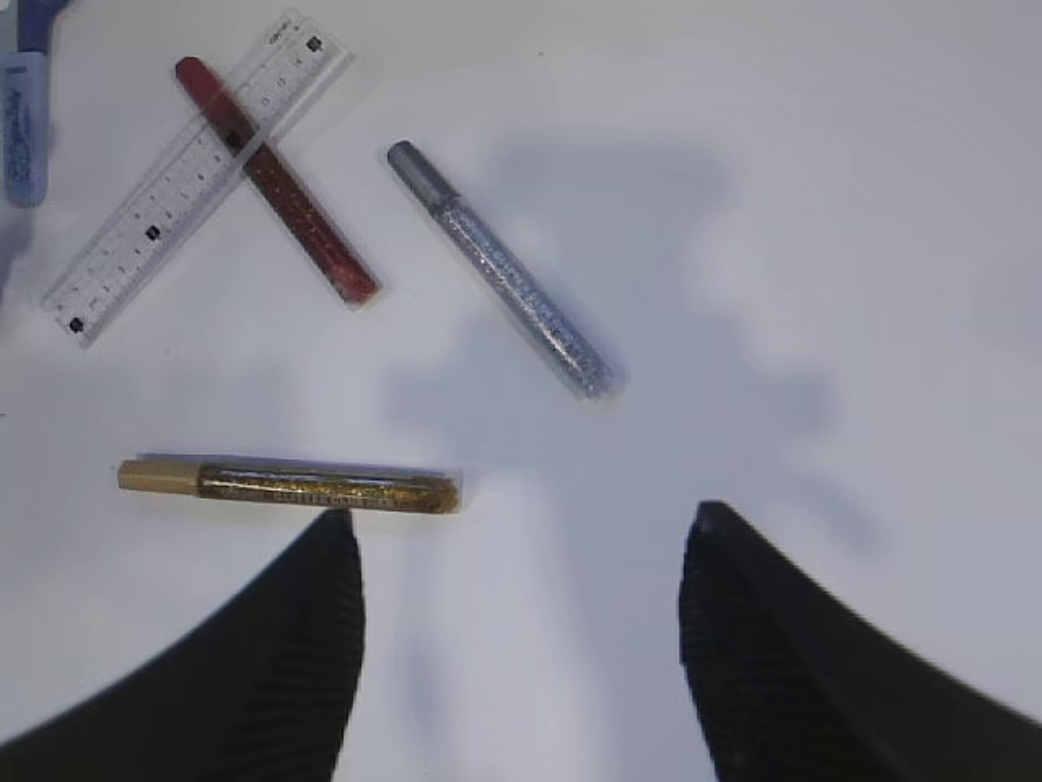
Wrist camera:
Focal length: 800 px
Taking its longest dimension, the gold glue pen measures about 5.1 inches.
